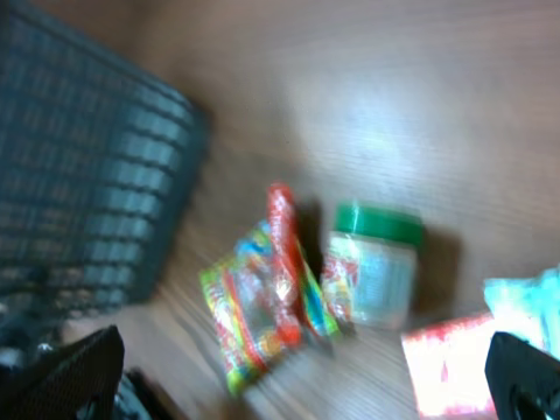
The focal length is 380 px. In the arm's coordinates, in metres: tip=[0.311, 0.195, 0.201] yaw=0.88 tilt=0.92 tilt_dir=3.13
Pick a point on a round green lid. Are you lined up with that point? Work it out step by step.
Round green lid: pixel (366, 221)
Going straight down, the gripper lands at: (493, 320)
Offset right in the picture ≈ -0.070 m
Offset up in the picture ≈ 0.066 m
Picture right, in the arm's axes = (cos(yaw), sin(yaw)) = (cos(0.88), sin(0.88)) = (0.637, 0.771)
Picture up, in the arm's axes = (-sin(yaw), cos(yaw)) = (-0.771, 0.637)
Move = offset right × picture right + offset up × picture up = -0.070 × (0.637, 0.771) + 0.066 × (-0.771, 0.637) = (-0.095, -0.012) m
Target = tip + move = (0.311, 0.195) + (-0.095, -0.012) = (0.216, 0.183) m
Length of the move = √((-0.095)² + (-0.012)²) = 0.096 m
Lined up (within 0.02 m)? 0.096 ≥ 0.02, so no
